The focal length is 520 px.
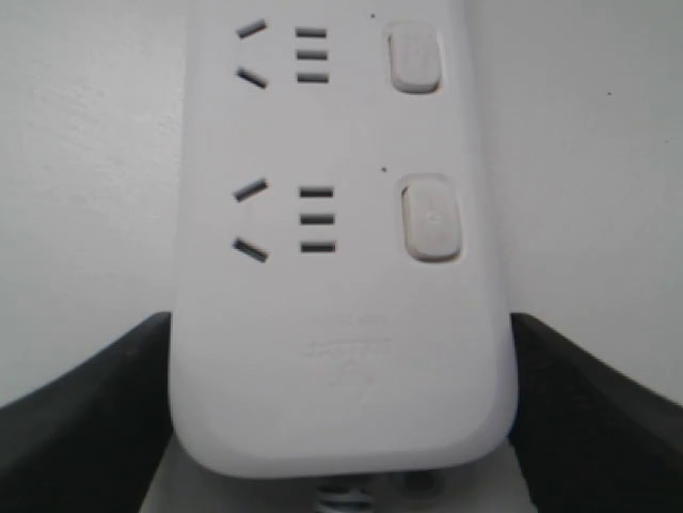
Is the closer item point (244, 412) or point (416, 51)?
point (244, 412)

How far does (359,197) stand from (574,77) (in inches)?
3.90

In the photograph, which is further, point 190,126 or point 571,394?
point 190,126

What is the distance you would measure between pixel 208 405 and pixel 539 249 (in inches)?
3.90

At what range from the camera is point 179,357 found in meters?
0.100

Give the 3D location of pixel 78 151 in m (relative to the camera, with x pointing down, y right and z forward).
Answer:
(-0.022, -0.070, 0.142)

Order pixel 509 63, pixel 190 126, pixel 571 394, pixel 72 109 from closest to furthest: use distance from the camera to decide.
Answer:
pixel 571 394 < pixel 190 126 < pixel 72 109 < pixel 509 63

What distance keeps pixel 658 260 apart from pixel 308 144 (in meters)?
0.107

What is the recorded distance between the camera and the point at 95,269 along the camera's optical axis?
0.435ft

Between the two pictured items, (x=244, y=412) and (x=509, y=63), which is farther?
(x=509, y=63)

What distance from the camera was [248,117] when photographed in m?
0.116

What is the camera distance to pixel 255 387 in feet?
0.320

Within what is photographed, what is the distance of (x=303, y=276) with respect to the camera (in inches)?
4.13

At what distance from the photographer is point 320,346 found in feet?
0.330

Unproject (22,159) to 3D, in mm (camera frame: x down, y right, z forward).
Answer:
(-19, -83, 139)

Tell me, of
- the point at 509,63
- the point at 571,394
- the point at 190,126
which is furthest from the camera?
the point at 509,63

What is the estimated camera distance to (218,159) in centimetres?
11.2

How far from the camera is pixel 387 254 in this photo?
0.109 metres

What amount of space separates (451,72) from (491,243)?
0.143 feet

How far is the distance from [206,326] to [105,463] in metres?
0.027

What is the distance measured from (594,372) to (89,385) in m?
0.082

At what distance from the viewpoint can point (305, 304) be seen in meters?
0.103

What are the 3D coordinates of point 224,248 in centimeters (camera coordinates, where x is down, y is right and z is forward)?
(0.3, -2.3, 10.6)
